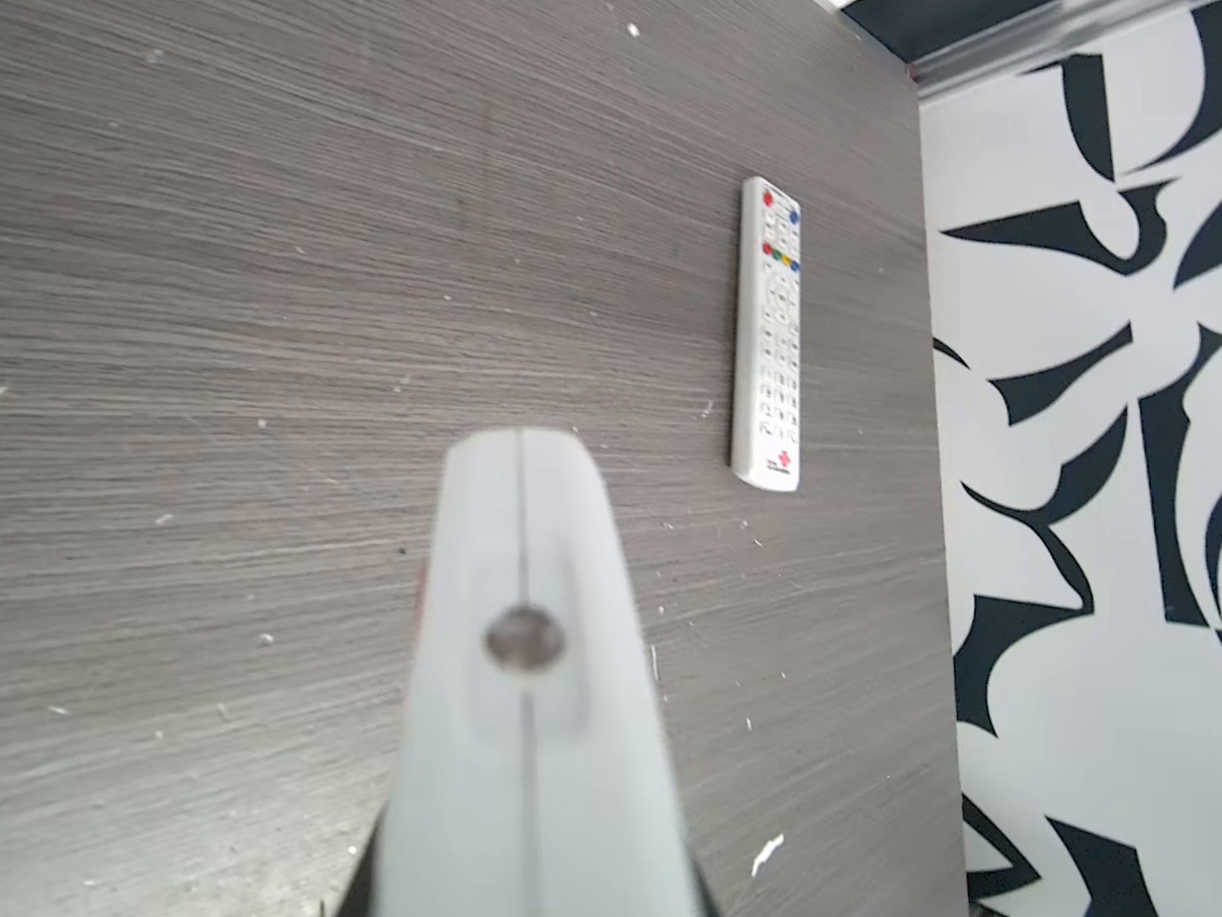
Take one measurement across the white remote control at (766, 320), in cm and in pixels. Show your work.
True size ~ 18.3 cm
Edge pixels: (764, 488), (768, 182)
Size in the image = sqrt((768 - 764)**2 + (488 - 182)**2) = 306 px
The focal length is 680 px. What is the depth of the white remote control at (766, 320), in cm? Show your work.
Depth = focal length * true size / size in the image = 680 * 18.3 / 306 = 40.7 cm
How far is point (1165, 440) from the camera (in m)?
0.540
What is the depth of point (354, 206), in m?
0.277
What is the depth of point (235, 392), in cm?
24.2
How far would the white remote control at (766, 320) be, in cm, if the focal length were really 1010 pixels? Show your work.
Depth = focal length * true size / size in the image = 1010 * 18.3 / 306 = 60.4 cm
